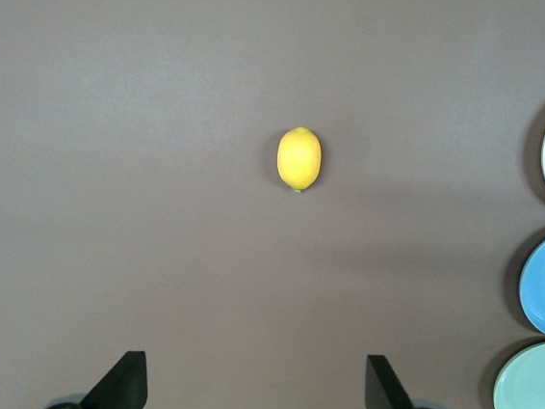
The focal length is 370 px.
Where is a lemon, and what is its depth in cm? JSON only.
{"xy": [299, 154], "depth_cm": 51.4}
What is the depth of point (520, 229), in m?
0.59
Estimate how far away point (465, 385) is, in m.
0.65
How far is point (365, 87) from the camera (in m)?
0.55
